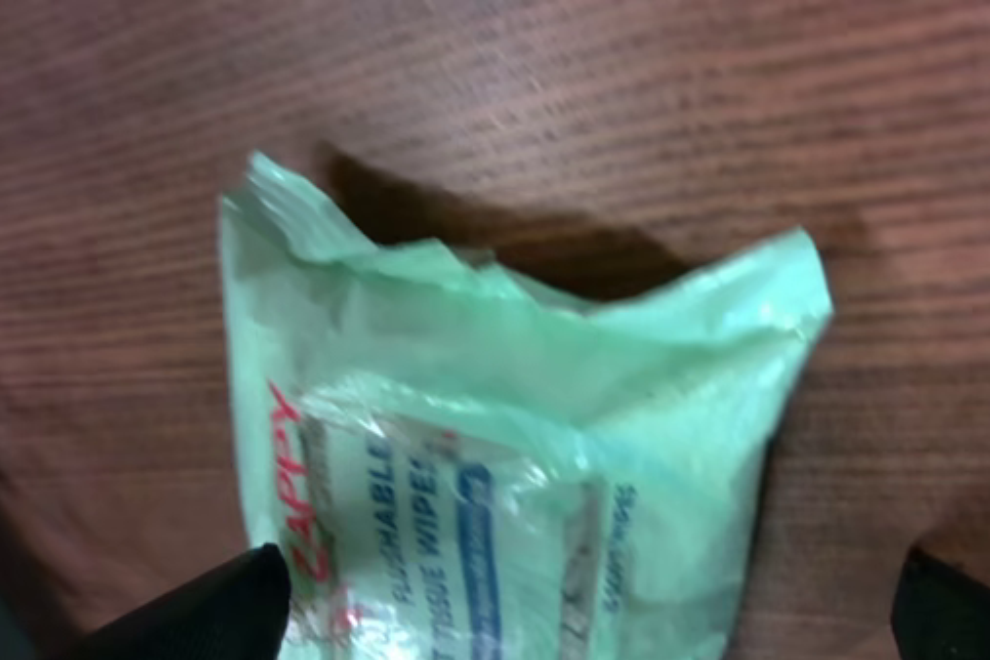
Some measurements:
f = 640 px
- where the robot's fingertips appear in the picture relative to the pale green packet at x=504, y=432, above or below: below
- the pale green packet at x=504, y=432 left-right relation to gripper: left
